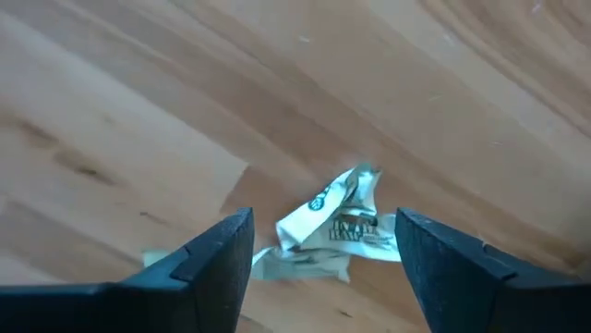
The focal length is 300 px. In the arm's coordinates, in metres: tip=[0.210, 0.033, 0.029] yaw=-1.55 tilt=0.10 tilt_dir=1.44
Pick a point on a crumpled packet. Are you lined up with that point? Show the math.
Crumpled packet: pixel (342, 222)
Where the gripper would land: (331, 175)
Gap right in the image ≈ 0.007 m
Gap up in the image ≈ -0.022 m
Image right, in the arm's axes = (cos(yaw), sin(yaw)) = (cos(-1.55), sin(-1.55)) = (0.021, -1.000)
Image up, in the arm's axes = (-sin(yaw), cos(yaw)) = (1.000, 0.021)
Move = gap right · image right + gap up · image up = 0.007 · (0.021, -1.000) + (-0.022) · (1.000, 0.021) = (-0.022, -0.007) m
New position = tip + move = (0.210, 0.033) + (-0.022, -0.007) = (0.188, 0.026) m
Distance to move = √((-0.022)² + (-0.007)²) = 0.023 m
Lined up (within 0.02 m)? 0.023 ≥ 0.02, so no
